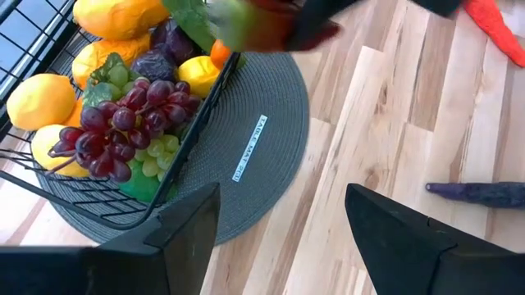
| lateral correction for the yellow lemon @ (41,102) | left |
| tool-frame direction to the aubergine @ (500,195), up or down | down |
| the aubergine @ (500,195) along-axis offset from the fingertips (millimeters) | 188 |
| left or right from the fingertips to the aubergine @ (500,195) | right |
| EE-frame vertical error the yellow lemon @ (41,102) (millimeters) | up 10 |
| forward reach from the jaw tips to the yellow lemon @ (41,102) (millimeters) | 173 |
